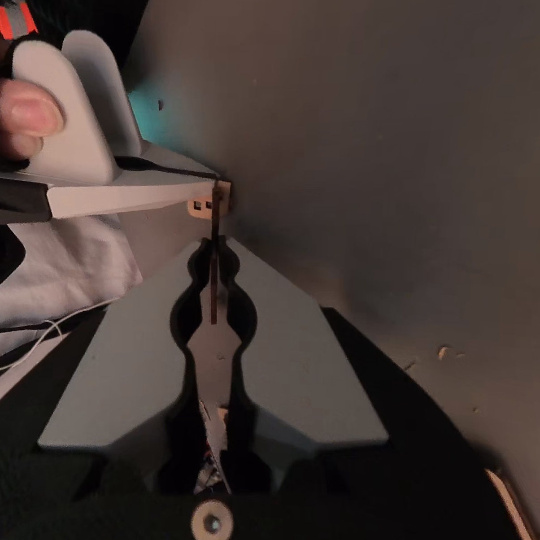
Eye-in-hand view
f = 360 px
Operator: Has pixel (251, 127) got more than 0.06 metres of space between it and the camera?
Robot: Yes.
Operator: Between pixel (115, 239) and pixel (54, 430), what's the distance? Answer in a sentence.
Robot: The estimated distance from pixel (54, 430) to pixel (115, 239) is 0.330 metres.
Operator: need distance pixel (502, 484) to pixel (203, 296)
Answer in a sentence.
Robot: The Euclidean distance from pixel (502, 484) to pixel (203, 296) measures 0.148 metres.
